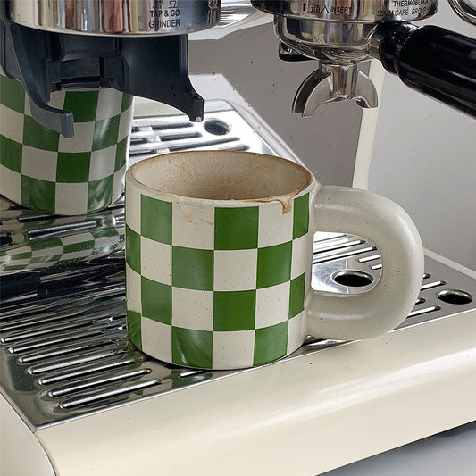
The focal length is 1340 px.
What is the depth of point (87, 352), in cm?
60.3
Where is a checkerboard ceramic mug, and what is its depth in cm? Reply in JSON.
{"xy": [252, 258], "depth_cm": 57.3}
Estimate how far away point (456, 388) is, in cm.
61.5
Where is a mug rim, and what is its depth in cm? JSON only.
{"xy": [222, 202], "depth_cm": 56.3}
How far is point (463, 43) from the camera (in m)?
0.548
